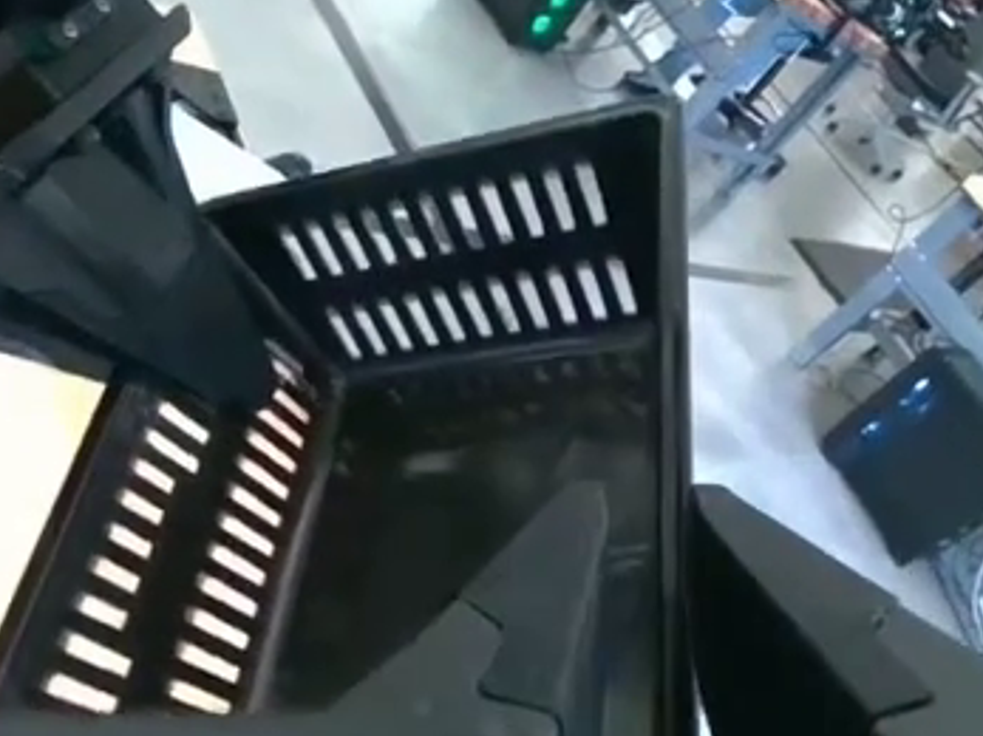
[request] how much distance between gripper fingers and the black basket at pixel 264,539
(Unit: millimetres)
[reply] 114 millimetres, roughly.
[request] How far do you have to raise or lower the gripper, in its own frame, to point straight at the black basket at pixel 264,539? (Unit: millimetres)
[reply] You'd move 44 millimetres down.
